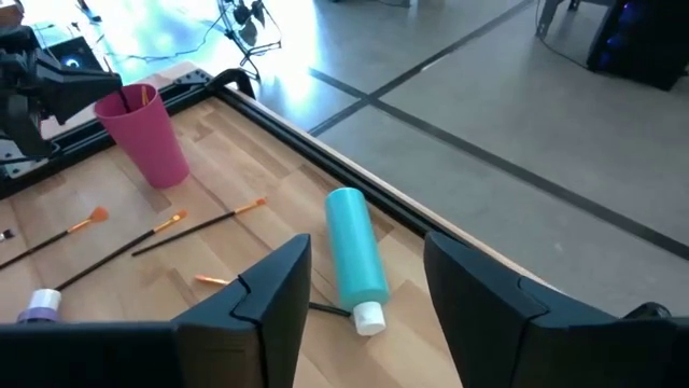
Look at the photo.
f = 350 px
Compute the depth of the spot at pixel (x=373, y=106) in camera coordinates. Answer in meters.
Approximately 2.064 meters
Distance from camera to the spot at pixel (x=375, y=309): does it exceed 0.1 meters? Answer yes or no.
Yes
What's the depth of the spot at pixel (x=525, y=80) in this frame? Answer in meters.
Approximately 2.133 meters
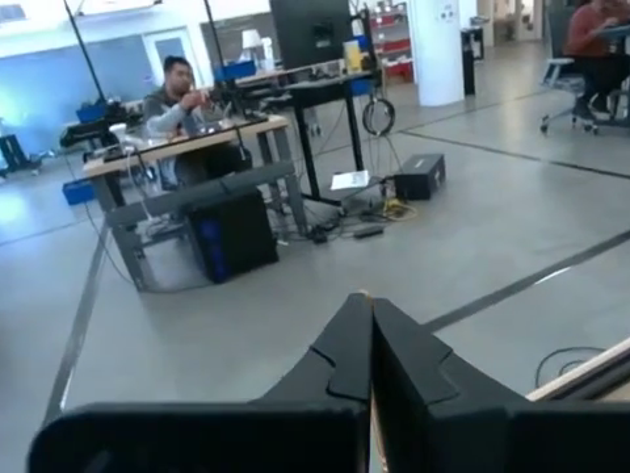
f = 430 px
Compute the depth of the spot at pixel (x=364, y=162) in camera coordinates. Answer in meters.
Approximately 3.784 meters
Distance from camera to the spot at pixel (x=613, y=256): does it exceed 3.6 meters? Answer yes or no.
No
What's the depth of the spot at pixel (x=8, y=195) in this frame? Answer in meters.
Approximately 5.452 meters
